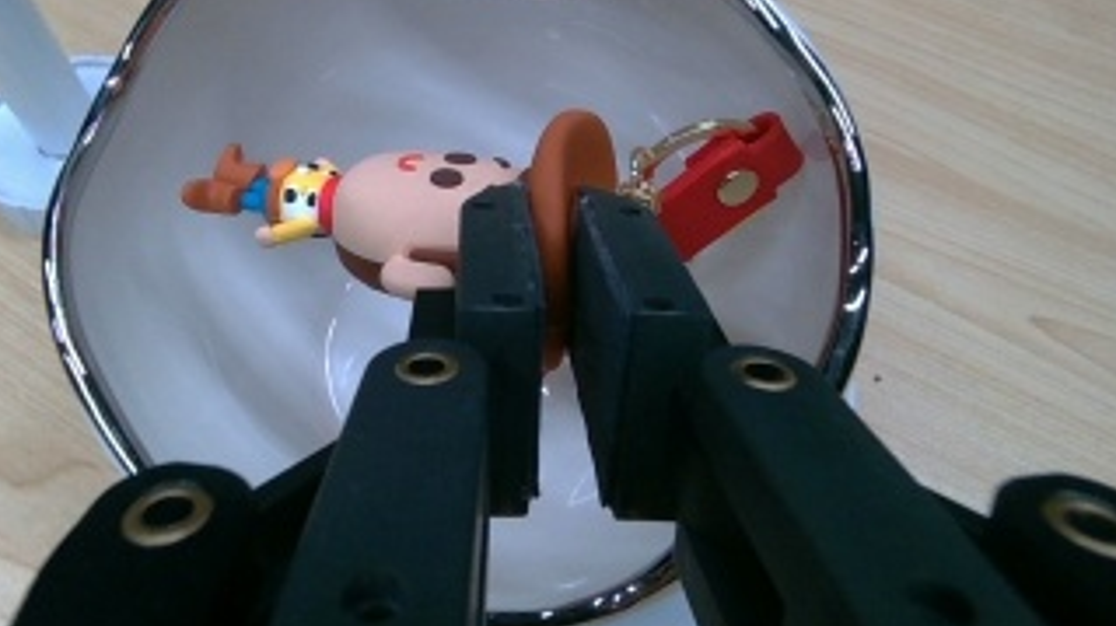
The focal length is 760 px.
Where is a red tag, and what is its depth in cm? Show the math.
Position in the image: (739, 166)
Edge pixels: (703, 148), (749, 214)
Size in pixels = √((749 − 703)² + (214 − 148)²) = 80 px
Actual size ≈ 1.3 cm
Depth = focal length × actual size / size in pixels = 760 × 1.3 / 80 = 12.3 cm
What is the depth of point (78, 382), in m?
0.114
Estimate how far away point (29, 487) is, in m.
0.185
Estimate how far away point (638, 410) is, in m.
0.078
